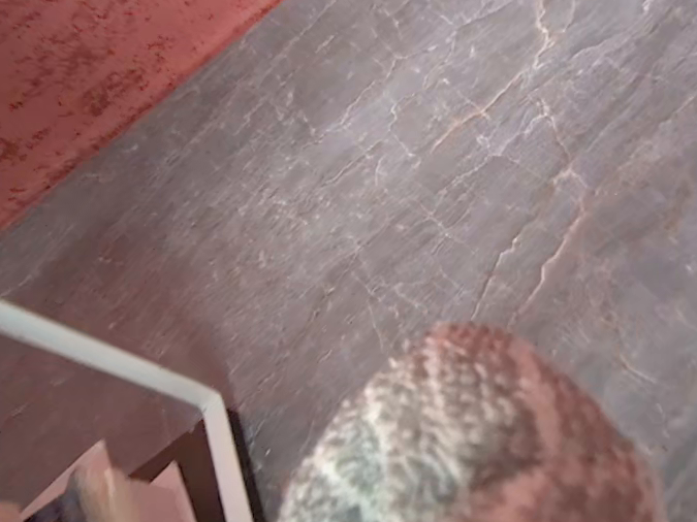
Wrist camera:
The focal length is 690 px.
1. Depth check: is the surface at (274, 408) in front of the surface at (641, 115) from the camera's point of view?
Nope
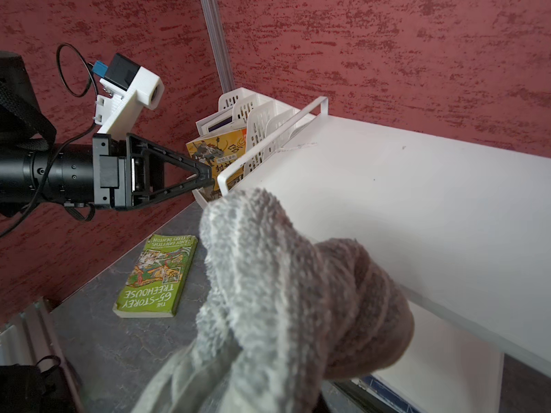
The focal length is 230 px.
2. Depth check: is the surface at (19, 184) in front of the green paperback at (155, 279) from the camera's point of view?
Yep
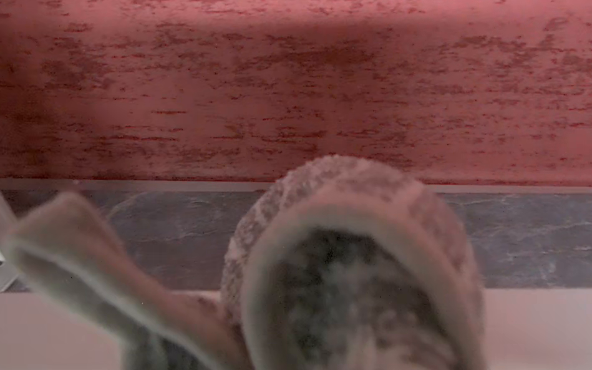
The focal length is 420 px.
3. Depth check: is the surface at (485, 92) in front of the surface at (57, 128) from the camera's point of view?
Yep
